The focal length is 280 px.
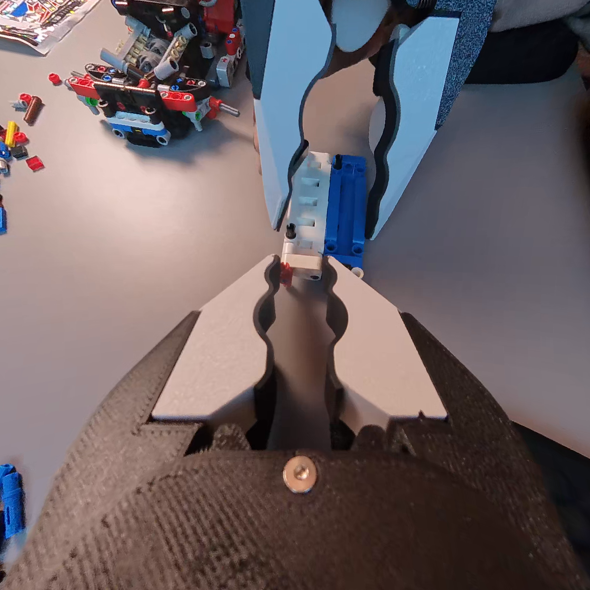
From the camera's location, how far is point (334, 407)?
0.078 metres

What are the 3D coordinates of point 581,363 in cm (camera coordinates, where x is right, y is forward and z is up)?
(15.8, 15.0, -3.7)

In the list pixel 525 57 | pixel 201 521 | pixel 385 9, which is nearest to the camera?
pixel 201 521

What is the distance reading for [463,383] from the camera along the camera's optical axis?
0.071 meters

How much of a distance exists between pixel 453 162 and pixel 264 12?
16.2 centimetres

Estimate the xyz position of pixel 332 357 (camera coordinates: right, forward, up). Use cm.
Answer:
(1.1, 7.9, -1.7)

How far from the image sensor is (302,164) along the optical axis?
0.187m

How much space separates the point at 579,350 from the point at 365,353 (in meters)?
0.158

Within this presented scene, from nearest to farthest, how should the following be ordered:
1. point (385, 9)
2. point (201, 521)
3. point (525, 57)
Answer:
point (201, 521) → point (385, 9) → point (525, 57)

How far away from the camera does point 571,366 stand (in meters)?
0.150

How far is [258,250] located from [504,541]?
0.516 feet

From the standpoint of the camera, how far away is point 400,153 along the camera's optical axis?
5.30 inches

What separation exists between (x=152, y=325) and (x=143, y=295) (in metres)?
0.020

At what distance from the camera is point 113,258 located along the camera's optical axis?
0.173m

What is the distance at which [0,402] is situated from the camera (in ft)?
0.476

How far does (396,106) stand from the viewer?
0.407ft

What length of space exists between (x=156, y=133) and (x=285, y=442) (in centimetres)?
21.2

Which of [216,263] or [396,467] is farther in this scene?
[216,263]

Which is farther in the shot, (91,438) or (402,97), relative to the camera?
(402,97)

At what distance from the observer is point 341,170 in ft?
0.609

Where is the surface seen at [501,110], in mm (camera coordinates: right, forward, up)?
(171, 217, 153)

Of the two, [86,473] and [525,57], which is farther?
[525,57]

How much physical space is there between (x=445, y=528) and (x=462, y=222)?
0.185m
